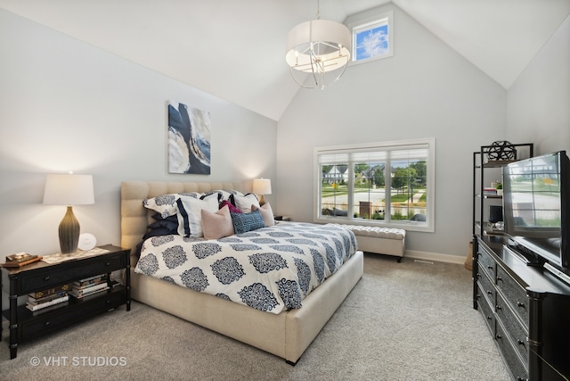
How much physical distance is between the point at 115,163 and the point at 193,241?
4.28 ft

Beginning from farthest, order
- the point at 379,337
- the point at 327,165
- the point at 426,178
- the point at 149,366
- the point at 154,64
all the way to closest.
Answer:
the point at 327,165 > the point at 426,178 > the point at 154,64 > the point at 379,337 > the point at 149,366

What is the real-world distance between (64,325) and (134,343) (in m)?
0.65

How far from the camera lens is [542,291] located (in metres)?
1.27

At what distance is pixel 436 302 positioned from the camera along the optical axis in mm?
2756

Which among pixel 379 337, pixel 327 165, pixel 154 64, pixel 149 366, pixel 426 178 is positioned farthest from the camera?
pixel 327 165

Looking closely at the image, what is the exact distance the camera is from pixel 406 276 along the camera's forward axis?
3.54 m

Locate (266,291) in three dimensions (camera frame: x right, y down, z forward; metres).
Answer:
(-0.13, 0.73, 1.91)

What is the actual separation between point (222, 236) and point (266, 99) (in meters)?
3.15

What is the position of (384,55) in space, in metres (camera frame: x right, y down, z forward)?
(1.72, -2.32, 4.57)

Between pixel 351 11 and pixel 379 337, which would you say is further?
pixel 351 11

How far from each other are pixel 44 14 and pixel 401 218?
5.17 meters

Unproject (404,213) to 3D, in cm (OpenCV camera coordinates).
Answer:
(209, 40, 461)

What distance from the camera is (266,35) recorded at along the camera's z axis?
3.87 metres

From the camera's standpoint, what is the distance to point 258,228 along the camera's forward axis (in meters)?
3.22

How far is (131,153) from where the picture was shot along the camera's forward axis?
307cm

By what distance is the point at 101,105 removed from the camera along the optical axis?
110 inches

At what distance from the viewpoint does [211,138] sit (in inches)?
161

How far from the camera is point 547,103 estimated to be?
97.3 inches

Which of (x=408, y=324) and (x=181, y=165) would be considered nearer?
(x=408, y=324)

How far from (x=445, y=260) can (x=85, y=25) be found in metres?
5.47

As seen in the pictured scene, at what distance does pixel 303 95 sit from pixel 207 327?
452 centimetres

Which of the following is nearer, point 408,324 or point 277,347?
point 277,347
